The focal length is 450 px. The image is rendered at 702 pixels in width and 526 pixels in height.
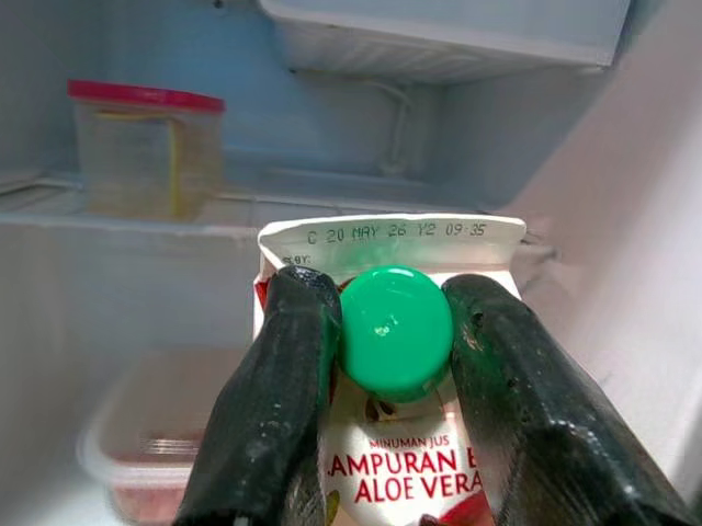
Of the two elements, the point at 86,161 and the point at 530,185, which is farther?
the point at 530,185

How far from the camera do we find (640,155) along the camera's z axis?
197 mm

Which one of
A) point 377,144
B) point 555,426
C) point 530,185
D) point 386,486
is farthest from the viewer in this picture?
point 377,144

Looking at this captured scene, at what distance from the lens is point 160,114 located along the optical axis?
0.213 metres

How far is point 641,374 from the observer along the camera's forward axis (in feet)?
0.635

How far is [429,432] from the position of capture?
0.096 meters

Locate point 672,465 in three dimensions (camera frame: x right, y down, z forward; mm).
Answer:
(129, 83, 178)

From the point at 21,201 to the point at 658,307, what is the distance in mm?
334

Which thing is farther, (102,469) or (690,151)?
(102,469)

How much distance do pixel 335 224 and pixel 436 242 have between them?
0.084 feet

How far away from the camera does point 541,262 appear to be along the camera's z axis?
264mm

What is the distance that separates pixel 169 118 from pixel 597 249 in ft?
0.730

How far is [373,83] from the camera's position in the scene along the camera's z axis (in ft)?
1.396

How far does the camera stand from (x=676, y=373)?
17.7cm

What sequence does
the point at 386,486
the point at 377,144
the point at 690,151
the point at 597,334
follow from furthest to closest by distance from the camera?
the point at 377,144, the point at 597,334, the point at 690,151, the point at 386,486

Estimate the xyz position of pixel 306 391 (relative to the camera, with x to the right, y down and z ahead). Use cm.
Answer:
(-0.6, 1.8, 6.1)

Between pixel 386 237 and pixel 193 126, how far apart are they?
0.174m

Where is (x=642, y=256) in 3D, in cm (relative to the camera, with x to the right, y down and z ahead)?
(12.9, -0.1, 19.5)

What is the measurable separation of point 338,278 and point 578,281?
0.583 feet

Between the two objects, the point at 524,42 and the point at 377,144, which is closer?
the point at 524,42

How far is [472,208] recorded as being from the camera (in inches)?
13.28

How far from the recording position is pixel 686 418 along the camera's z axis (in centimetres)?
17.3

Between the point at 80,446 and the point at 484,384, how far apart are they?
25.2cm
